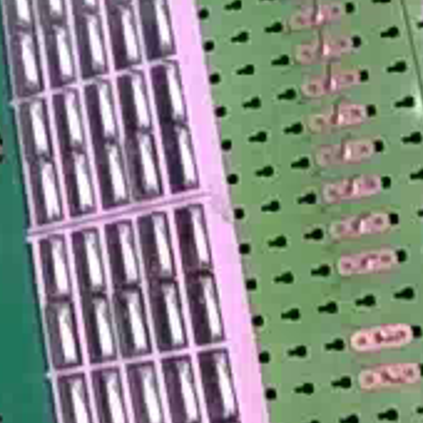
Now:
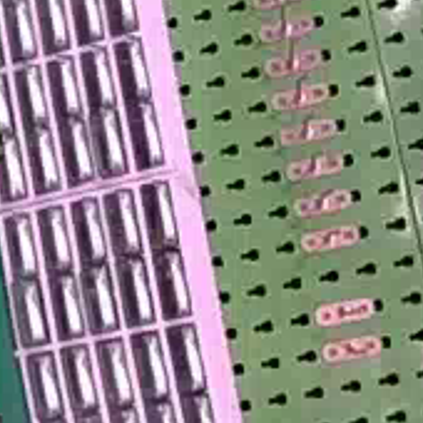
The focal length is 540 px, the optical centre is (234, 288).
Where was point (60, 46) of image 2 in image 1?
[98, 70]
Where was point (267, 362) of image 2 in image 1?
[301, 387]
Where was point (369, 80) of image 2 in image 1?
[408, 101]
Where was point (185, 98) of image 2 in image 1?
[220, 119]
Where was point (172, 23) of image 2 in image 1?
[209, 46]
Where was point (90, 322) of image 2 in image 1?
[122, 345]
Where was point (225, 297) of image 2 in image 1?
[258, 320]
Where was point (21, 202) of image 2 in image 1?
[56, 224]
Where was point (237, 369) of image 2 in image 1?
[269, 394]
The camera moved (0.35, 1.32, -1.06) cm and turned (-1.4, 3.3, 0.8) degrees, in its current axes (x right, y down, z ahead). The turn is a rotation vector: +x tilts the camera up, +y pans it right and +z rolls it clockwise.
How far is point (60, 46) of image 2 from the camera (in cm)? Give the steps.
In image 1: (98, 70)
Lens distortion: small
Without the rotation = (98, 70) rotated by (1.4, -3.3, -0.8) degrees = (60, 53)
Parallax in y = 53 − 46 = 7 px, too small to triangulate
Depth by eye ≈ 62.2 cm
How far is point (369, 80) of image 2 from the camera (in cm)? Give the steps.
In image 1: (408, 101)
Lens distortion: small
Without the rotation = (408, 101) rotated by (1.4, -3.3, -0.8) degrees = (373, 87)
Parallax in y = 87 − 80 = 7 px, too small to triangulate
Depth by eye ≈ 73.3 cm
